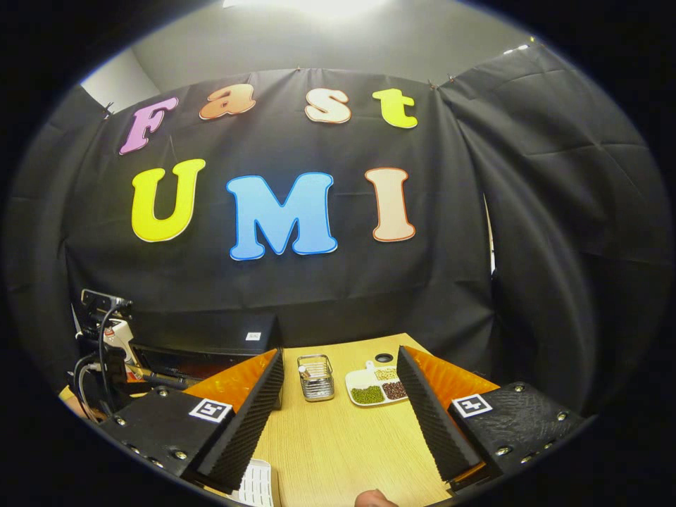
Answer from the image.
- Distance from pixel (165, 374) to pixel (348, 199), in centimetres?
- That's roughly 76.9 centimetres.
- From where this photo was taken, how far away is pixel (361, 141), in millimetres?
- 696 millimetres.
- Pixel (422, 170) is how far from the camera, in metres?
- The camera is 0.743 metres from pixel (422, 170).
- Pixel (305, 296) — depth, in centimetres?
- 66.4 centimetres, roughly.
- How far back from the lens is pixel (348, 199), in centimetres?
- Looks like 68.7 centimetres.
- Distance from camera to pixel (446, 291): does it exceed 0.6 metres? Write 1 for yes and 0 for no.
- 1
